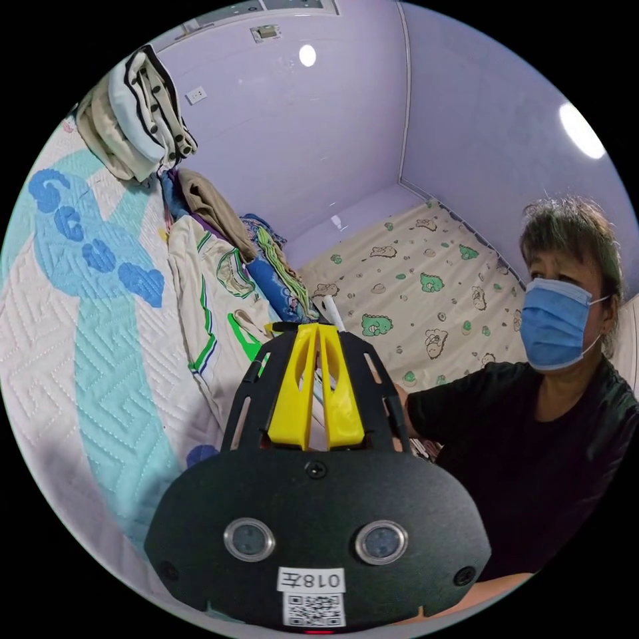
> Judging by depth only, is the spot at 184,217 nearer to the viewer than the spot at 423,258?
Yes.
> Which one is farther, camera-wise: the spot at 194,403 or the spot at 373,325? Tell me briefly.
I'd go with the spot at 373,325.
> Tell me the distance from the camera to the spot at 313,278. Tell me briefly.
It's 192 centimetres away.
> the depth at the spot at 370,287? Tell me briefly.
Close to 175 centimetres.
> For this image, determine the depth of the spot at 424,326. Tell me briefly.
Roughly 160 centimetres.
